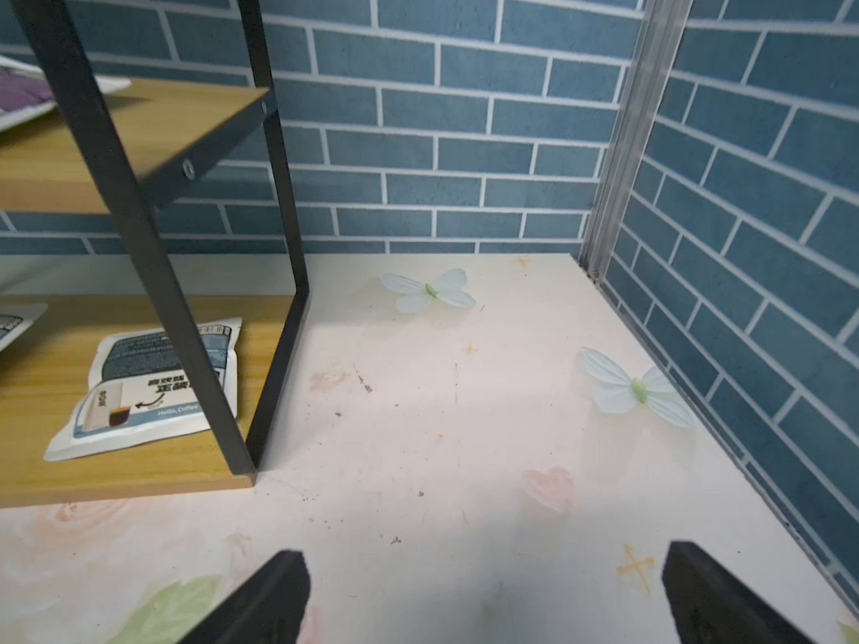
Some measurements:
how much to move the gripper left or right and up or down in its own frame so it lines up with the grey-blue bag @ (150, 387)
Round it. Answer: 23 centimeters to the left, 5 centimeters down.
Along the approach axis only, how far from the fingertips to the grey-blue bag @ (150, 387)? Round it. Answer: 16 centimeters forward.
